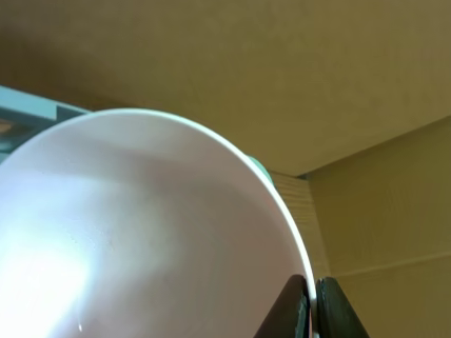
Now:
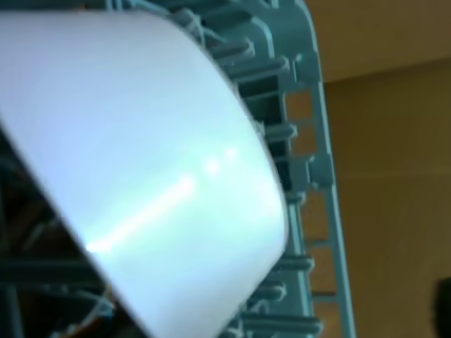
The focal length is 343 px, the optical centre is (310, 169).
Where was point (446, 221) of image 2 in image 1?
out of view
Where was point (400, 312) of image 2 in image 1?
out of view
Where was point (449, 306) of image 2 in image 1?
on the gripper
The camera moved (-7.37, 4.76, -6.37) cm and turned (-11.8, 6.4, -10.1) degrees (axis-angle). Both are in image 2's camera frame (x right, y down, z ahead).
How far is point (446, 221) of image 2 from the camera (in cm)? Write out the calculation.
Match in image 1: out of view, so can't triangulate
Estimated depth ≈ 54.8 cm
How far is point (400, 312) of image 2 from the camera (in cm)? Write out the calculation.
Match in image 1: out of view, so can't triangulate
Estimated depth ≈ 56.4 cm
